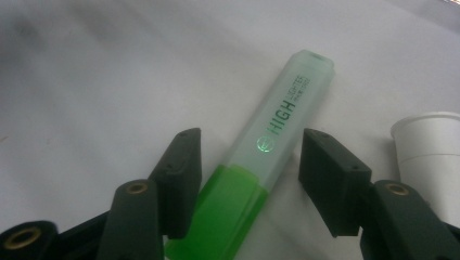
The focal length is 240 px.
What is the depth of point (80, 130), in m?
0.119
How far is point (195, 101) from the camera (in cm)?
12.8
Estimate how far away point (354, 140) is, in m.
0.116
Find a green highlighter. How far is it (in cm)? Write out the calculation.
Location: (260, 163)
Endpoints: (231, 147), (278, 177)
Apparent span = √((278 − 231)² + (177 − 147)²) = 56 px
True span ≈ 2.3 cm
Distance = focal length × true span ÷ apparent span = 240 × 2.3 ÷ 56 = 9.9 cm
